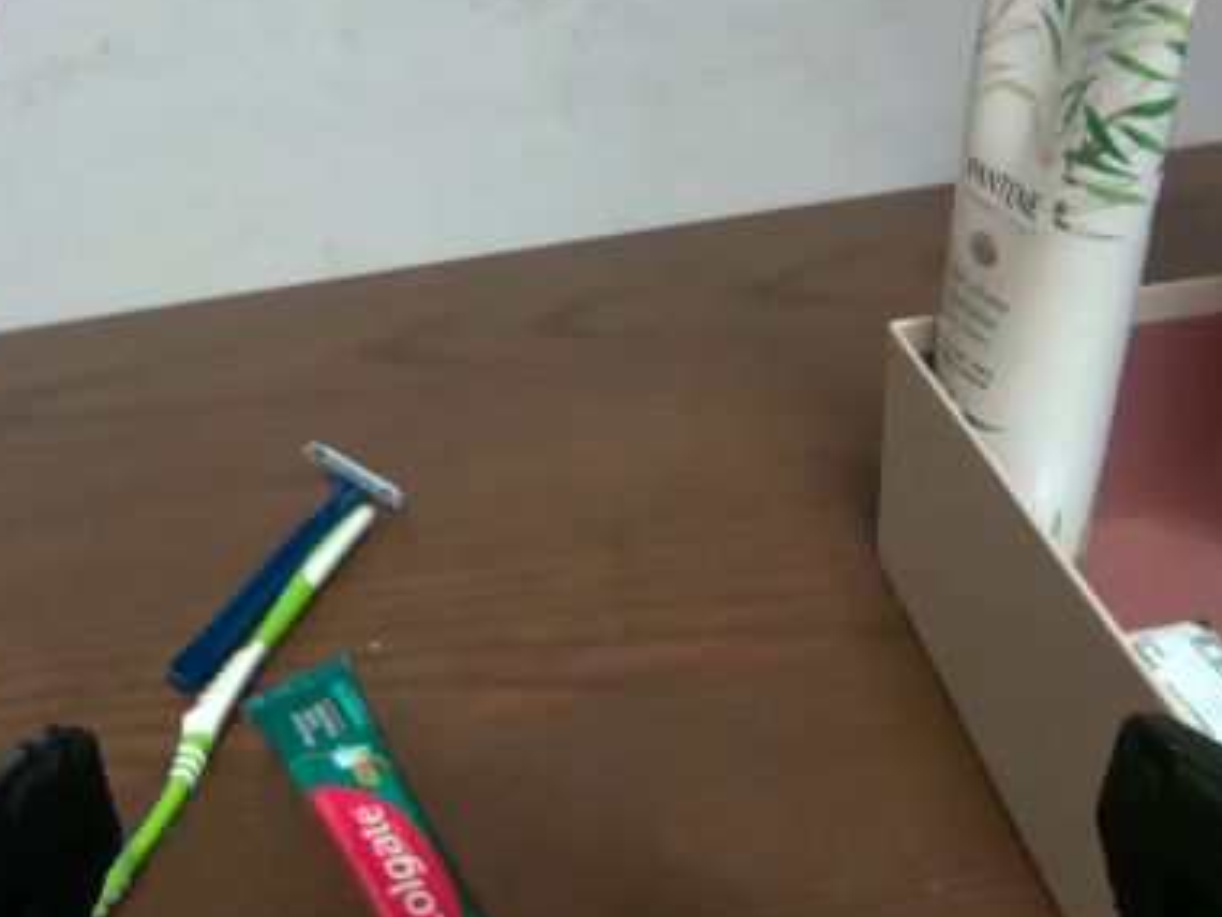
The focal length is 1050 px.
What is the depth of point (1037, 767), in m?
0.253
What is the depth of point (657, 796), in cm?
29.1
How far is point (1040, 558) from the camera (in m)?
0.237
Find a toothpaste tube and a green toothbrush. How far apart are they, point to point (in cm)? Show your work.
Toothpaste tube: at (310, 719), depth ≈ 31.3 cm
Green toothbrush: at (210, 709), depth ≈ 32.2 cm
Difference across the image ≈ 3.3 cm
Depth difference = 32.2 − 31.3 = 0.9 cm
Total distance = √(difference across the image² + depth difference²) = √(3.3² + 0.9²) = 3.4 cm
